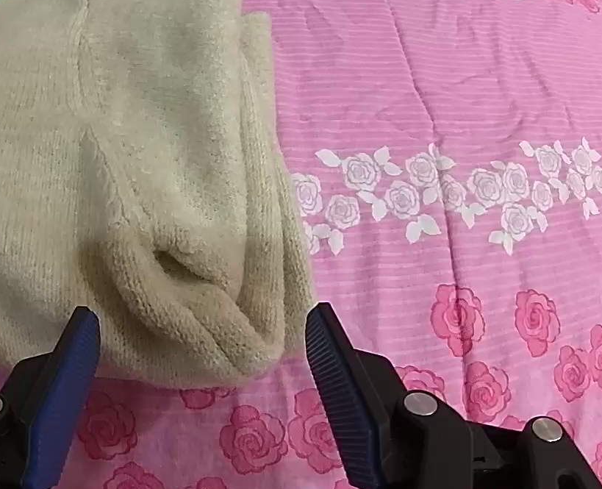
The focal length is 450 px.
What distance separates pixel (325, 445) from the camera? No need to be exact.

21 centimeters

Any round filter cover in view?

no

